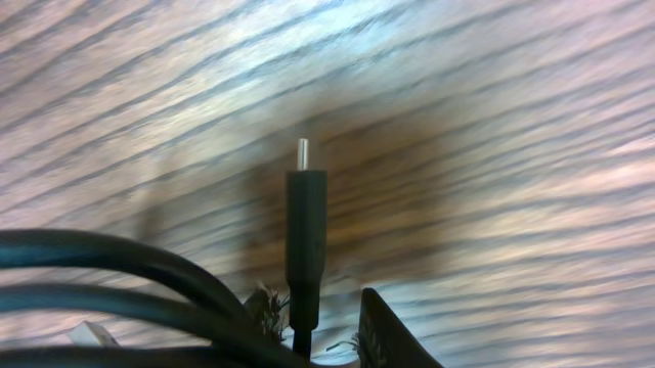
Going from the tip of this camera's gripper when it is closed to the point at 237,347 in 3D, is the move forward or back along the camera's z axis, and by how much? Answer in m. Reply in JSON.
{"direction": "back", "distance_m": 0.034}

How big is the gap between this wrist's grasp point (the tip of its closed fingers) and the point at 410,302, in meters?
0.030

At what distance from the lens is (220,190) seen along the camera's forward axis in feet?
0.344

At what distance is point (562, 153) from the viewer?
0.305 feet

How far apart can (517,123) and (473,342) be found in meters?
0.071

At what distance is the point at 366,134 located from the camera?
0.097m

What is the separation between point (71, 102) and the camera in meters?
0.103

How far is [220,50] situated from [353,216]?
63 millimetres

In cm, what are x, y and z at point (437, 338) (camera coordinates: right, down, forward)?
(3.7, 5.1, 10.8)

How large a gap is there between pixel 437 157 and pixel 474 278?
4.0 centimetres

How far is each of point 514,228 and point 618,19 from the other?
6.1 centimetres

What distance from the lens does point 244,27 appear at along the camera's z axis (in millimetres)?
94

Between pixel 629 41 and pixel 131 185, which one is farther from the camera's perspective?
pixel 131 185

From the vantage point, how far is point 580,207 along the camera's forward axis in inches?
3.76

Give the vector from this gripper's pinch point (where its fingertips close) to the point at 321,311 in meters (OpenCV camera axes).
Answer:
(-0.001, 0.008, 0.015)

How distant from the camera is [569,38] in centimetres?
8.7

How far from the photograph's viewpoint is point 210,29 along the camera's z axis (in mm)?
95

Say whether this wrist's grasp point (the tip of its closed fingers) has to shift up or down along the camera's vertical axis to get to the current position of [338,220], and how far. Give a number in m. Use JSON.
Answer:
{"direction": "up", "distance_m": 0.023}

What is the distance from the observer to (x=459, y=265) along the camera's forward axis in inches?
4.03

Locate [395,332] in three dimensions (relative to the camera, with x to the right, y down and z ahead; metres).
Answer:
(0.014, 0.030, 0.066)

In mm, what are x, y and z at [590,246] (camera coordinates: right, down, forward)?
(79, 19, 97)

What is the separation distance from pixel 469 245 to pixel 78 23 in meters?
0.136

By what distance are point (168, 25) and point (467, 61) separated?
8.6cm
